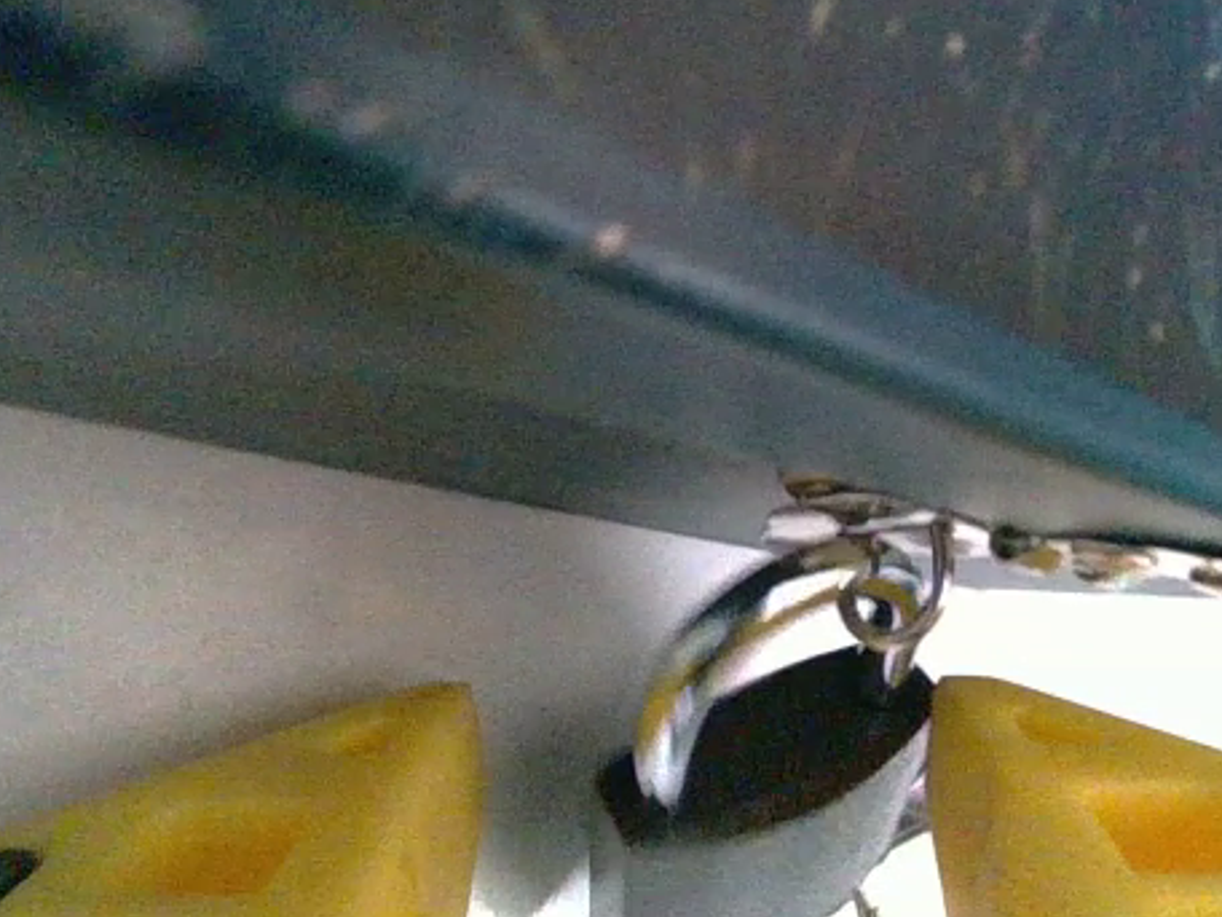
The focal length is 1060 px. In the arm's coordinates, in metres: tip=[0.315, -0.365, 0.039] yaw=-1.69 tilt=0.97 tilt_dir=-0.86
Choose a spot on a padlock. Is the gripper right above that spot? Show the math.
Padlock: pixel (757, 843)
Where the gripper would land: (705, 734)
Offset right in the image ≈ -0.001 m
Offset up in the image ≈ -0.008 m
Image right, in the arm's axes = (cos(yaw), sin(yaw)) = (cos(-1.69), sin(-1.69)) = (-0.119, -0.993)
Image up, in the arm's axes = (-sin(yaw), cos(yaw)) = (0.993, -0.119)
Move = offset right * image right + offset up * image up = -0.001 * (-0.119, -0.993) + (-0.008) * (0.993, -0.119) = (-0.008, 0.002) m
New position = tip + move = (0.315, -0.365) + (-0.008, 0.002) = (0.307, -0.363) m
Length of the move = sqrt((-0.008)^2 + 0.002^2) = 0.008 m
Lined up (within 0.02 m)? 0.008 < 0.02, so yes
